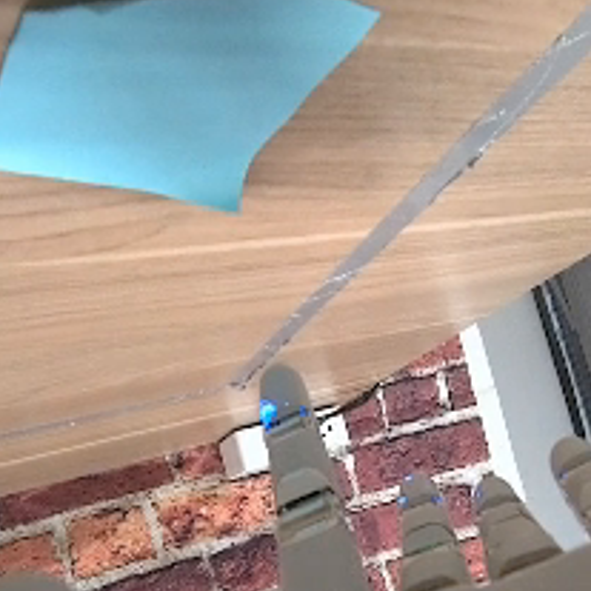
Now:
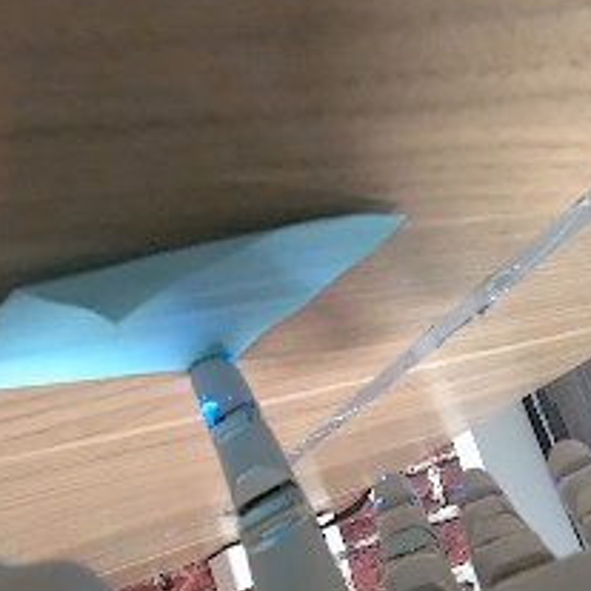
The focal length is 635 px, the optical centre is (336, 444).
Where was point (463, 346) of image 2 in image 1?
[458, 209]
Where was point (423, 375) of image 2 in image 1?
[422, 239]
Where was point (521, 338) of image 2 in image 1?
[518, 209]
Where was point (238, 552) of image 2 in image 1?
[247, 437]
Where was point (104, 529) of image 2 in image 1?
[117, 377]
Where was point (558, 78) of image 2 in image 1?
out of view
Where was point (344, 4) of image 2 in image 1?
out of view
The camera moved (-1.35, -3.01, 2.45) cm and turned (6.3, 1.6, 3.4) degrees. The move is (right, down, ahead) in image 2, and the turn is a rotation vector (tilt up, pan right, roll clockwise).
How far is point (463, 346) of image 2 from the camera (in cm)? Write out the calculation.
In image 1: (458, 209)
Lens distortion: small, but non-square pixels can throw off triangulation
Estimated depth ≈ 27.1 cm
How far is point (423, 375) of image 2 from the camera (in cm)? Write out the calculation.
In image 1: (422, 239)
Lens distortion: small, but non-square pixels can throw off triangulation
Estimated depth ≈ 29.5 cm
